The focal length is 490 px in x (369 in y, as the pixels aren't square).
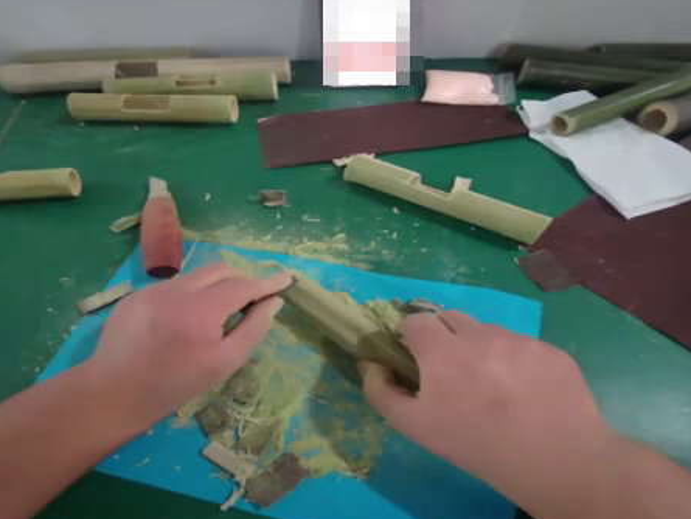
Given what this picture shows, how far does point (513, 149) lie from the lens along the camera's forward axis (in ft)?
1.46

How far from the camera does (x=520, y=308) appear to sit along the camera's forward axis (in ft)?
1.10

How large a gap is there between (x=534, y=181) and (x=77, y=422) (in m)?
0.39

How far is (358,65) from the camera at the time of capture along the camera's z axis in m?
0.47

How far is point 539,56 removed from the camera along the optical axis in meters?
0.51

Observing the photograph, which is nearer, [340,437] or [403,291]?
[340,437]

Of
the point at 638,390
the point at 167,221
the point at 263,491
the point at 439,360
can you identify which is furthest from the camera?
the point at 167,221

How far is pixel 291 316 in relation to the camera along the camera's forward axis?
329 mm

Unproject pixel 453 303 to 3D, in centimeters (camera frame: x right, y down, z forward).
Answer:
(7.3, 4.0, 33.7)

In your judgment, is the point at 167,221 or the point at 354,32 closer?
the point at 167,221

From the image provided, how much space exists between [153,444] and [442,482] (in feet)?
0.54

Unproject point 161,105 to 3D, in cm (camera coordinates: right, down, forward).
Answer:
(-16.7, -18.3, 45.3)

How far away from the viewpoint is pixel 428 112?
47.9cm

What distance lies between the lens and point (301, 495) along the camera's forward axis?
0.25 meters

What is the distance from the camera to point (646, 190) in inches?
15.68

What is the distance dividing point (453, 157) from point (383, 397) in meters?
0.29

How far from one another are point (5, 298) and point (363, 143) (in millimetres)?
330

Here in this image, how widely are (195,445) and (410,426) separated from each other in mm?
129

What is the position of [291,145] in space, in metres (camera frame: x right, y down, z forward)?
(-0.049, -0.133, 0.448)

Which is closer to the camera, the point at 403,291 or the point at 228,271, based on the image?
the point at 228,271

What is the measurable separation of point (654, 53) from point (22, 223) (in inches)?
24.04

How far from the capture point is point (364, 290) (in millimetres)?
344

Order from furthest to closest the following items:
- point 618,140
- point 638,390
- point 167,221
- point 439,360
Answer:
point 618,140, point 167,221, point 638,390, point 439,360
